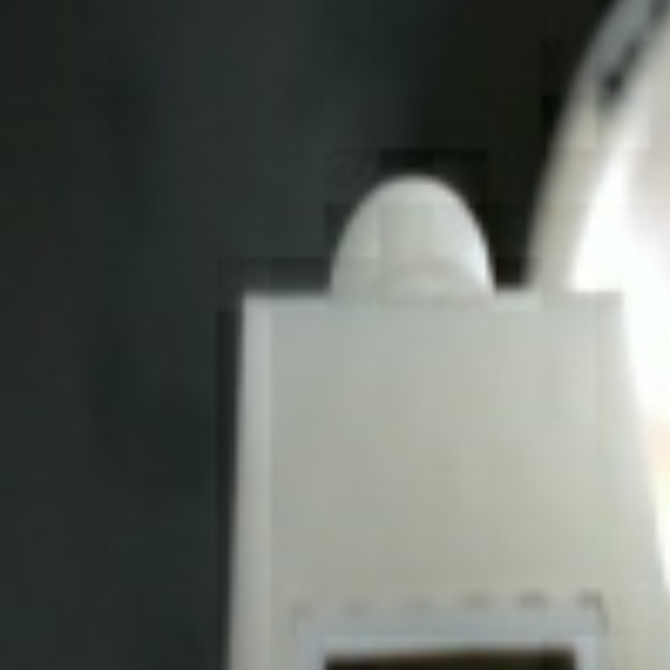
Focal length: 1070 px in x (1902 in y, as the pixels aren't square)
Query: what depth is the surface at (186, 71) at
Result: approximately 7.2 inches
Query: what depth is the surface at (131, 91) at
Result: approximately 7.2 inches
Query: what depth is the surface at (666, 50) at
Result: approximately 6.2 inches
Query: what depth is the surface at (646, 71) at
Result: approximately 6.2 inches
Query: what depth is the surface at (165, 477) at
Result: approximately 7.5 inches
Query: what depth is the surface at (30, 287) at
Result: approximately 7.4 inches
